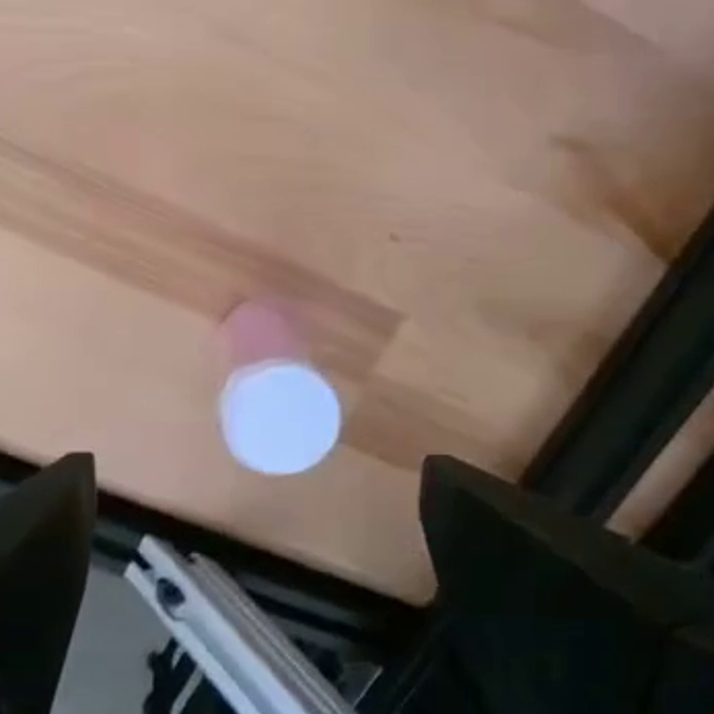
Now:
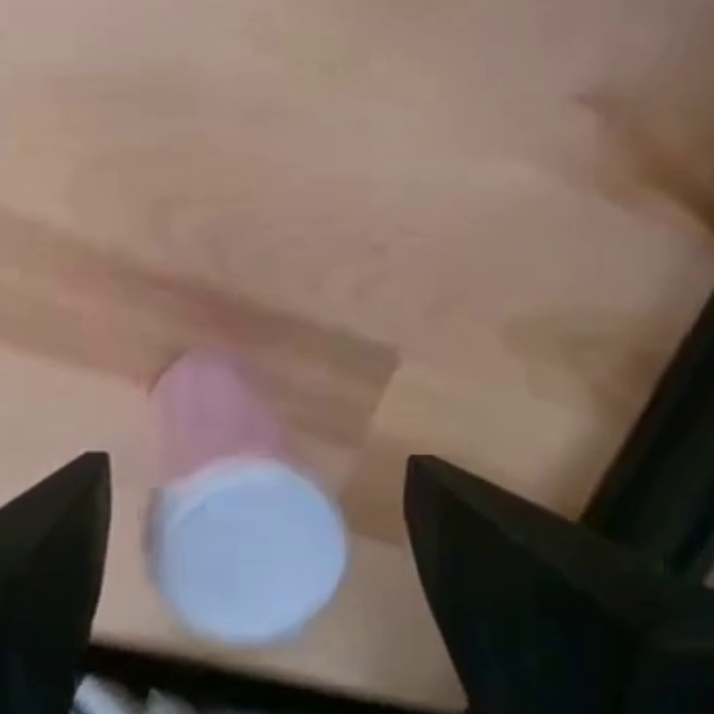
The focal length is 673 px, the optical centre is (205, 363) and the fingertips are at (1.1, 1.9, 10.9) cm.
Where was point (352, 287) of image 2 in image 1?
[374, 265]
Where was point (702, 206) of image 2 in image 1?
[645, 229]
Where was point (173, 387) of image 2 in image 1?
[237, 322]
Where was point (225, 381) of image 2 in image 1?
[274, 321]
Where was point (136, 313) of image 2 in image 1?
[218, 269]
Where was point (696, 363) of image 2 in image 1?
[631, 348]
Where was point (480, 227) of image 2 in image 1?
[474, 229]
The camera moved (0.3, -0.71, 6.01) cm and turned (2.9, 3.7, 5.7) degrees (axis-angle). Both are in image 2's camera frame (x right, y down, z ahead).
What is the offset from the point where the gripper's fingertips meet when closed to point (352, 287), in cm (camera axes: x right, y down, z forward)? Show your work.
In image 1: (374, 265)
Lens distortion: small
Corrected for the turn = (374, 265) rotated by (-2.9, -3.7, -5.7) degrees = (319, 287)
Parallax in x = 319 - 352 = -33 px
Pixels from centre = 319 - 205 = 114 px
Depth = (focal length × move right - pixels from centre × move ahead) / parallax = (673 × 0.3 - 114 × 6.01) / (-33) = (201.9 - 685.14) / (-33) = -483.24 / (-33) = 14.6 cm
Right of the camera = (x - centre x) × depth / focal length = (352 - 205) × 14.6 / 673 = 3.2 cm
Down from the camera = (y - centre y) × depth / focal length = (287 - 363) × 14.6 / 673 = -1.6 cm
From the fingertips = (right, down, depth) - fingertips = (3.2, -1.6, 14.6) - (1.1, 1.9, 10.9) = (2.1, -3.5, 3.7) cm
Would closing now pinch that exact spot? no
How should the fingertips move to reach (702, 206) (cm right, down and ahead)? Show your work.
In image 1: (645, 229)
Lens distortion: small
Corrected for the turn = (645, 229) rotated by (-2.9, -3.7, -5.7) degrees = (569, 230)
Parallax in x = 569 - 702 = -133 px
Pixels from centre = 569 - 205 = 364 px
Depth = (focal length × move right - pixels from centre × move ahead) / parallax = (673 × 0.3 - 364 × 6.01) / (-133) = (201.9 - 2187.64) / (-133) = -1985.74 / (-133) = 14.9 cm
Right of the camera = (x - centre x) × depth / focal length = (702 - 205) × 14.9 / 673 = 11.0 cm
Down from the camera = (y - centre y) × depth / focal length = (206 - 363) × 14.9 / 673 = -3.5 cm
From the fingertips = (right, down, depth) - fingertips = (11.0, -3.5, 14.9) - (1.1, 1.9, 10.9) = (9.9, -5.4, 4.0) cm
Would closing now pinch that exact spot? no
